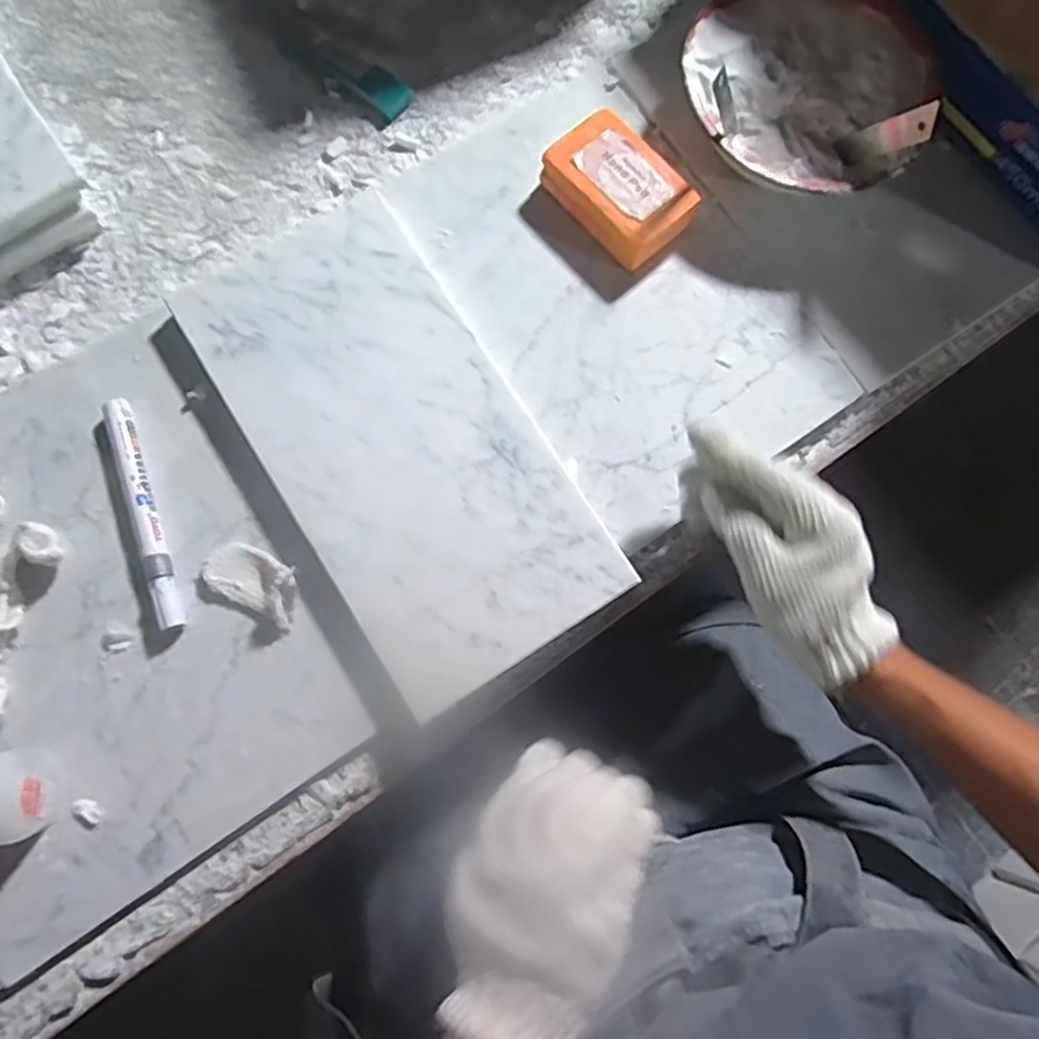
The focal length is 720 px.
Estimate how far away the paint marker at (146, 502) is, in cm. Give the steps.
Edges: (114, 400), (174, 630)
Physical span across the view ≈ 14.2 cm
Apparent span = sqrt((174 - 114)^2 + (630 - 400)^2) = 238 px
Depth = focal length * physical span / apparent span = 720 * 14.2 / 238 = 43.0 cm
